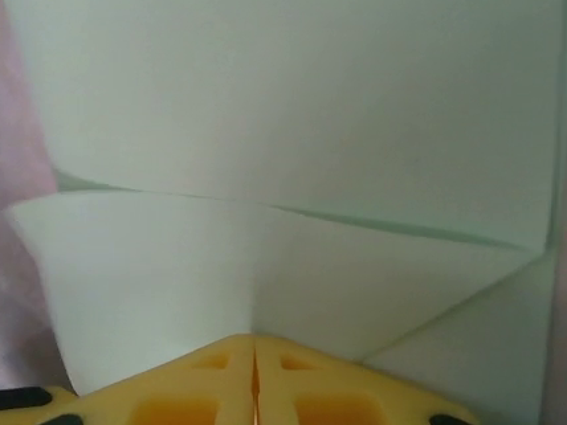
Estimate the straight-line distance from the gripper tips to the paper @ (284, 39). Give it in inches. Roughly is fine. 2 in
